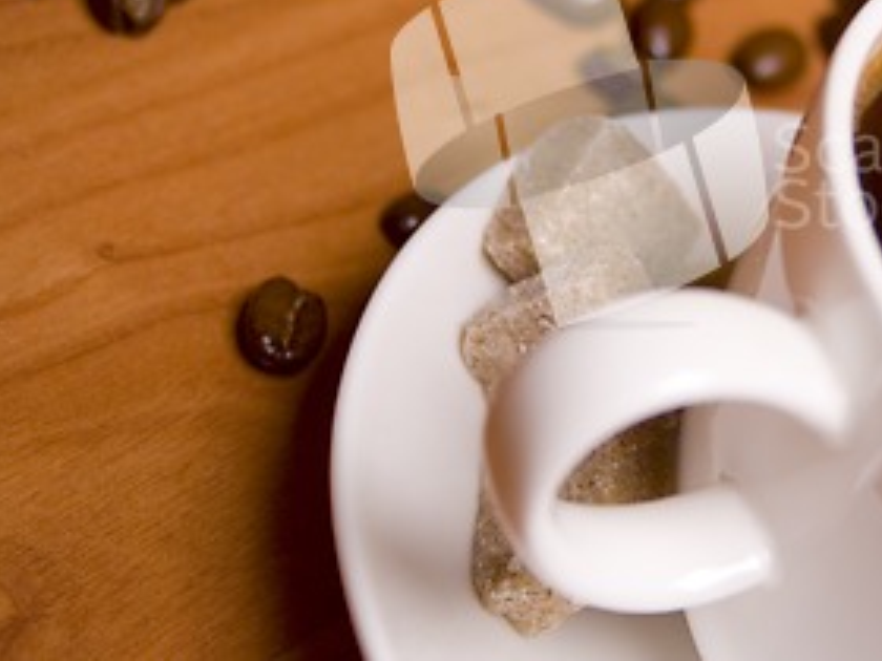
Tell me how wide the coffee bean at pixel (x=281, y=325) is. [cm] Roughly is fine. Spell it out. one centimetre
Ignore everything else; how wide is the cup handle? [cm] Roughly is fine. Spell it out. three centimetres
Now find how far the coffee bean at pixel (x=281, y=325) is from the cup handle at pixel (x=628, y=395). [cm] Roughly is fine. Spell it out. eight centimetres
